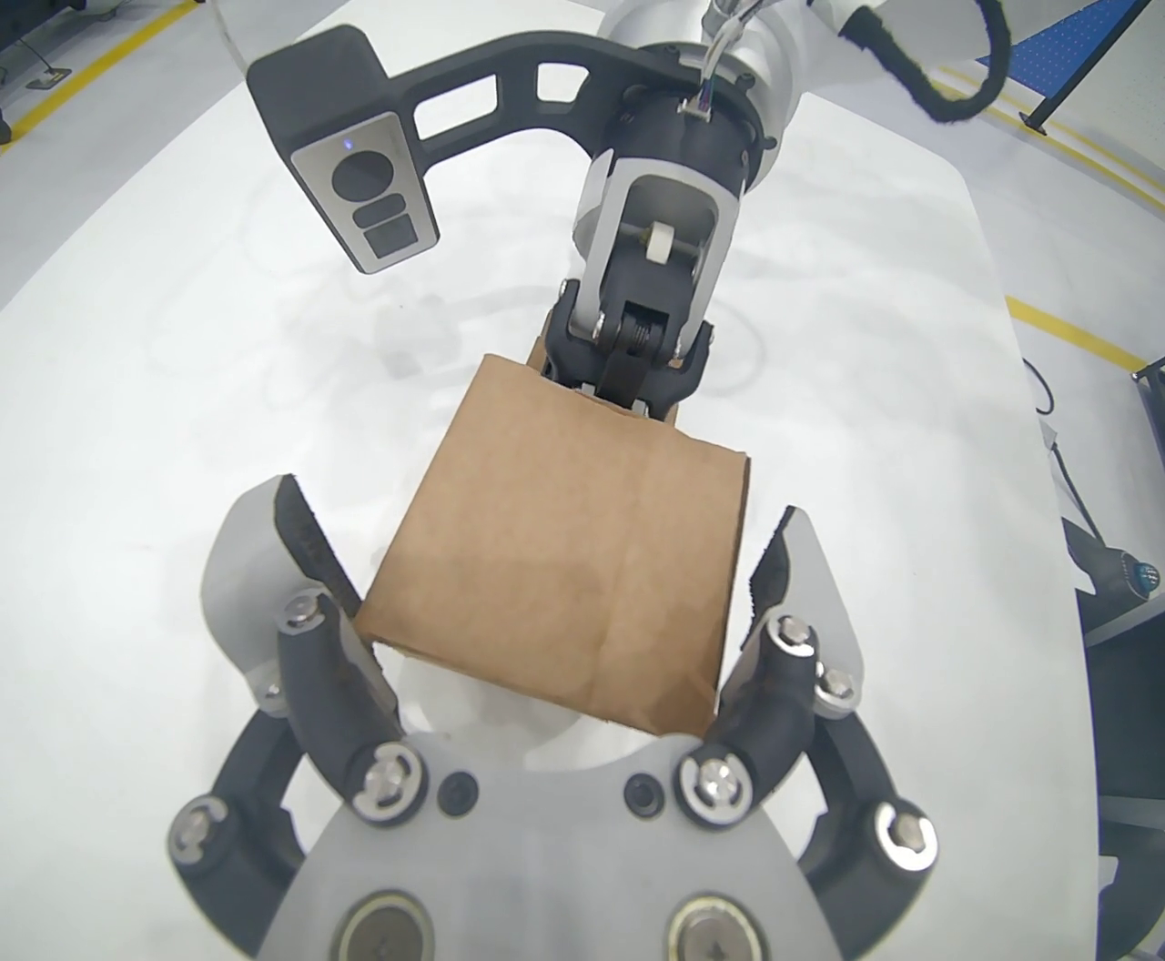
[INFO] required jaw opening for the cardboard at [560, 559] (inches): 3.1
